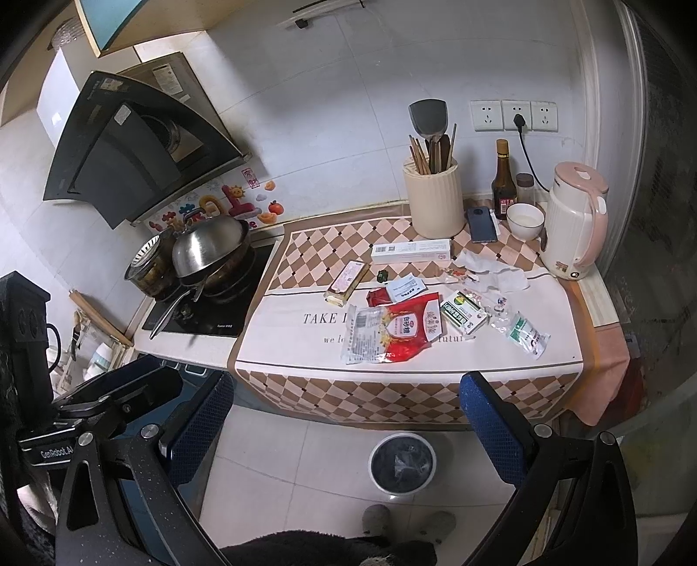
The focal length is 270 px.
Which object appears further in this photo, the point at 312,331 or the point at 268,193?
the point at 268,193

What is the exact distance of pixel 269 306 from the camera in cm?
76.8

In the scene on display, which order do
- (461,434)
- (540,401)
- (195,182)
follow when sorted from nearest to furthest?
(540,401) < (195,182) < (461,434)

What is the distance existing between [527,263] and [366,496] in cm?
112.5

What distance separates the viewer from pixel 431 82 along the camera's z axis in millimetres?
494

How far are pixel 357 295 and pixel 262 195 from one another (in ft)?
1.750

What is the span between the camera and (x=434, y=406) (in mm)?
563

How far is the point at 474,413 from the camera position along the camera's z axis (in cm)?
9.8

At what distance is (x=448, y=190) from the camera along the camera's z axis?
0.595m

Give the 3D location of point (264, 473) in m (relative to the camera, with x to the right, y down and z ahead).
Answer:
(-0.437, 0.947, 1.164)

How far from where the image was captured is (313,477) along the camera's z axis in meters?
1.092

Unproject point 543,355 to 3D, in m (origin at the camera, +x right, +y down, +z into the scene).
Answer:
(0.384, 0.116, 0.416)

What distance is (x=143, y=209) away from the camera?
902 mm

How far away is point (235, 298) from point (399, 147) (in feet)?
2.278

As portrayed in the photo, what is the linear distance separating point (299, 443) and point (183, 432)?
1.375 m

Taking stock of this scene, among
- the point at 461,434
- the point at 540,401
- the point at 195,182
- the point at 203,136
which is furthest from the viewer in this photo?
the point at 461,434

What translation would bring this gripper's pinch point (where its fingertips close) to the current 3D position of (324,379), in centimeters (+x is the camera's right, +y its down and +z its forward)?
(-4.8, 14.4, 43.4)

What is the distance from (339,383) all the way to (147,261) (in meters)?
0.869

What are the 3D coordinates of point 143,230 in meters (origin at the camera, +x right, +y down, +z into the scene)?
(-1.059, -0.341, 1.087)

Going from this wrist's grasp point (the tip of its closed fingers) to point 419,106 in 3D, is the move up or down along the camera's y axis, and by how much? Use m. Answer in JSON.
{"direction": "up", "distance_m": 0.425}

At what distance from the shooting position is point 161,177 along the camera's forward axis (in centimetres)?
54.2

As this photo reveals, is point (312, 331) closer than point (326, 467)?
Yes

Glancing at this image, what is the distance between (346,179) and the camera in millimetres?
794

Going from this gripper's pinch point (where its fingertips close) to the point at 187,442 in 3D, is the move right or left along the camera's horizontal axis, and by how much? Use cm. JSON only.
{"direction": "left", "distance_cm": 5.7}

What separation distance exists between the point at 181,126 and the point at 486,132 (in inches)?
33.12

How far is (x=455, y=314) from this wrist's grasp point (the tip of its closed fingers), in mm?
471

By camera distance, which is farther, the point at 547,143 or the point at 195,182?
the point at 195,182
